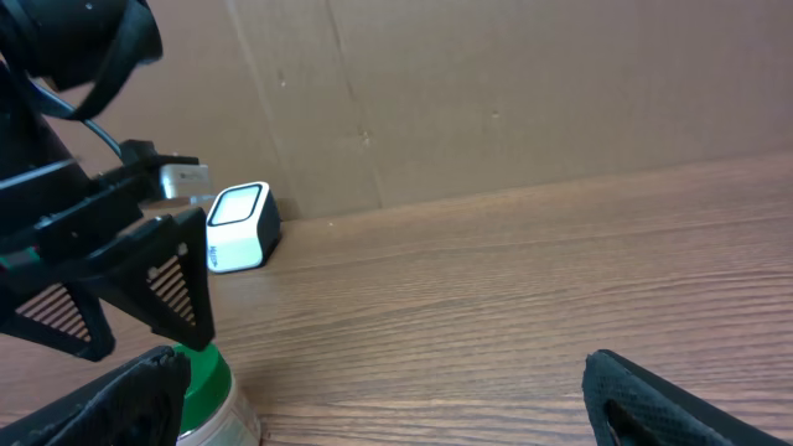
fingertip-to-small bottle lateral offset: left: 112 millimetres
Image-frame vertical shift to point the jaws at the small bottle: down
